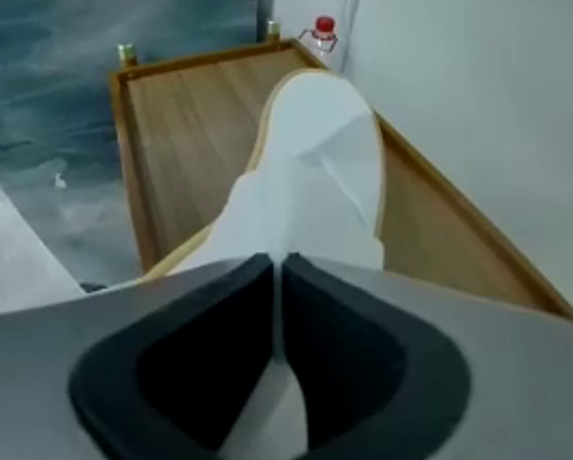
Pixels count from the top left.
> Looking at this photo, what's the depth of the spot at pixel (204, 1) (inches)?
14
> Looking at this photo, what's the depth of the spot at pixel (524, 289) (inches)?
11
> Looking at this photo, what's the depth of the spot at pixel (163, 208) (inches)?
12
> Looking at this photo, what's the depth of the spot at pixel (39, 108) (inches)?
16
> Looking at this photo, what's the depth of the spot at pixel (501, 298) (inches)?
11
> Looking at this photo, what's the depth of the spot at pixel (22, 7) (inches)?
11
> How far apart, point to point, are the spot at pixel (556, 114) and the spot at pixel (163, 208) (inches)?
18
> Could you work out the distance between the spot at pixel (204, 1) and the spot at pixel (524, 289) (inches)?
21
